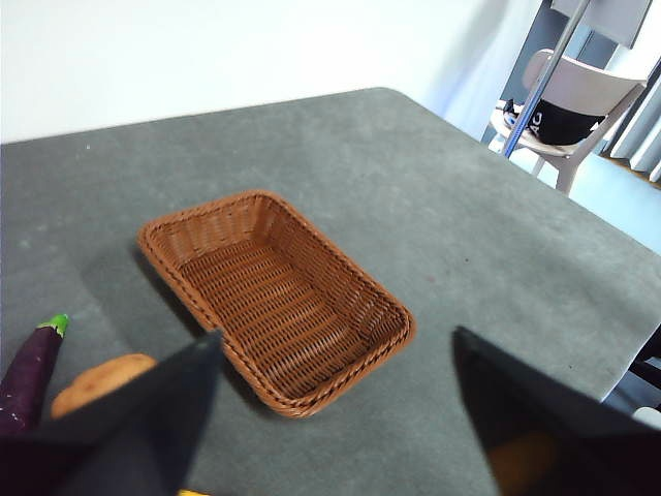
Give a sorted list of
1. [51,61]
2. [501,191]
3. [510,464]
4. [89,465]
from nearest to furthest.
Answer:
[89,465] < [510,464] < [51,61] < [501,191]

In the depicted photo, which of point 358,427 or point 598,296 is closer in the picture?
point 358,427

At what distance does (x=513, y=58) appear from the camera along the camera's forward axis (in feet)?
4.958

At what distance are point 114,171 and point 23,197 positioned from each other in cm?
12.3

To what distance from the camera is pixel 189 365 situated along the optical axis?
4.21 inches

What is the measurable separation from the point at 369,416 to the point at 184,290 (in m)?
0.230

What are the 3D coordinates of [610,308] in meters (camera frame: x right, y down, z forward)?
(0.409, 0.090, 0.709)

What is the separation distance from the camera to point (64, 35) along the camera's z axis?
64.2 centimetres

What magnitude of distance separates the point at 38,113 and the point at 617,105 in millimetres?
1815

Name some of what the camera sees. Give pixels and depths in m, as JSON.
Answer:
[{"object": "brown wicker basket", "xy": [277, 296], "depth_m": 0.572}, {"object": "tan potato", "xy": [101, 379], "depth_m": 0.394}, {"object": "dark purple eggplant", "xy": [28, 373], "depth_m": 0.405}, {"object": "chair", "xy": [587, 87], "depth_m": 1.649}]

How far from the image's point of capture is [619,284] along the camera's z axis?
2.496 ft

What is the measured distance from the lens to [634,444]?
65 mm

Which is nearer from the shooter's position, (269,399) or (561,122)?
(269,399)

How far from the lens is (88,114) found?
733mm

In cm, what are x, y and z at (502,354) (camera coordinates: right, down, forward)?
(3.8, 2.5, 11.0)

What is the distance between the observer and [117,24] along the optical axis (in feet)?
2.221

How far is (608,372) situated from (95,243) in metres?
0.669

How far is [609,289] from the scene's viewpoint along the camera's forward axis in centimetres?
74.5
